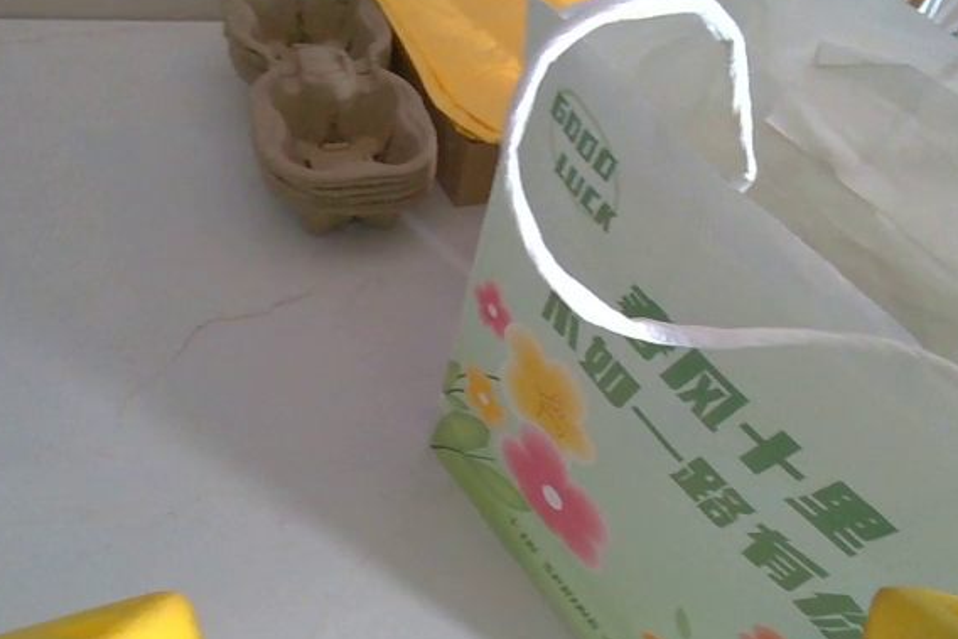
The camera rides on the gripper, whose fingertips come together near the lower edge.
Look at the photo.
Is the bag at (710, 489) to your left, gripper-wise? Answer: Nope
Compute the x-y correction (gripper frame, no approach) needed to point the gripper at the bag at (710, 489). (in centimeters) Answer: Right by 5.2 centimeters and down by 3.8 centimeters
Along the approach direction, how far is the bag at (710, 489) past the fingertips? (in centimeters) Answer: 8.7 centimeters
